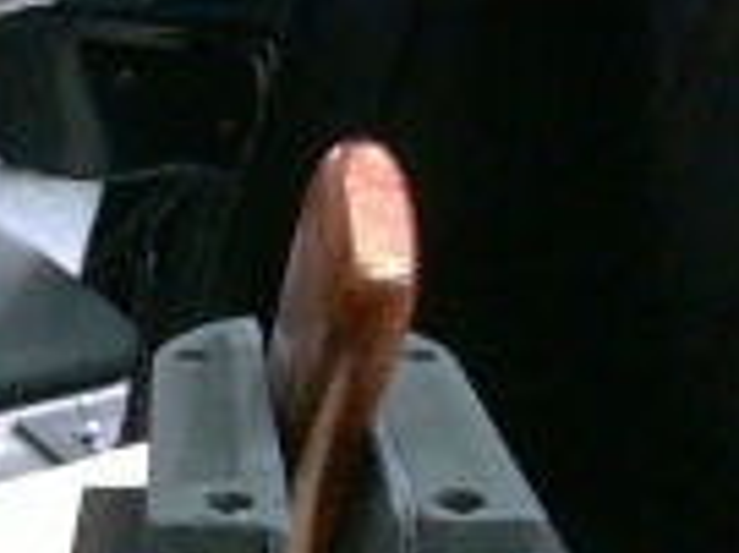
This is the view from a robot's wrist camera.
I need the actual distance from the spoon located at (336, 358) to the surface at (62, 145), not the on-screen one. Answer: 89.0 cm
What's farther from the viewpoint: the surface at (588, 473) or the spoon located at (336, 358)? Answer: The surface at (588, 473)
Measure how far the surface at (632, 265) and the surface at (117, 281) are from each other. Answer: 59.3 cm
Which is at less depth: the surface at (632, 265) or the surface at (183, 462)? Answer: The surface at (183, 462)
Please compute the straight-line distance between the surface at (183, 462) and the surface at (221, 145). Answer: 101.0 cm
